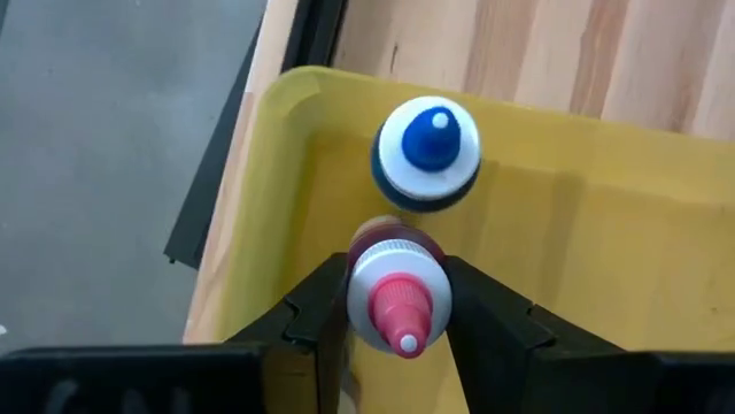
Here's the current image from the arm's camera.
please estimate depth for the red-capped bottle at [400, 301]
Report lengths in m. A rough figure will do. 0.08
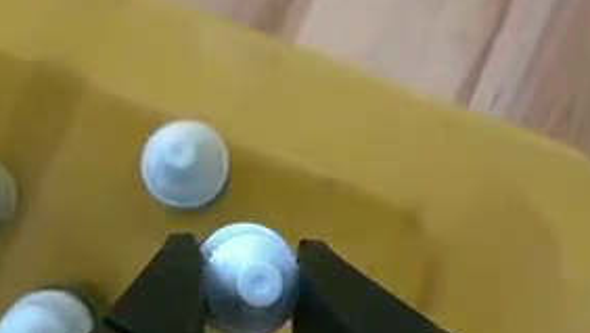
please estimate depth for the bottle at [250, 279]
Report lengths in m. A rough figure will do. 0.09
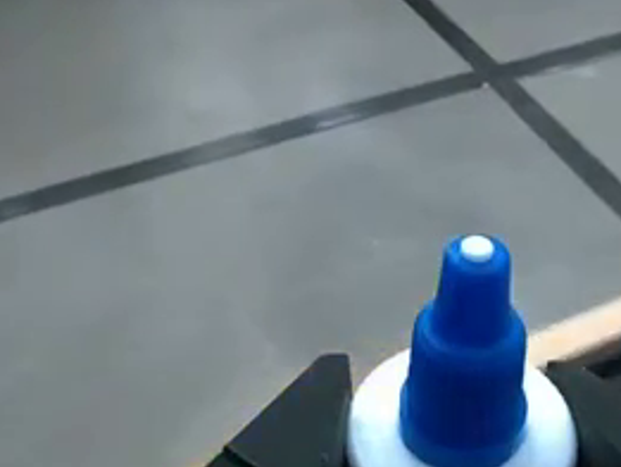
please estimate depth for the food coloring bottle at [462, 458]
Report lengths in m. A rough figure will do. 0.08
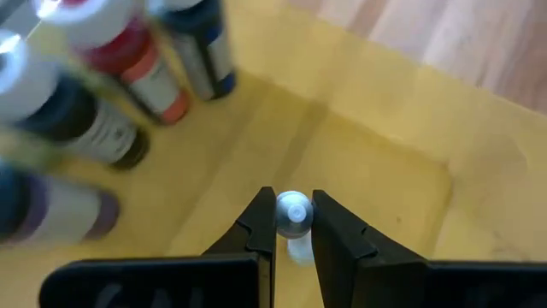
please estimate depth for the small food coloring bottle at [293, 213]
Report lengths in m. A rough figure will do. 0.09
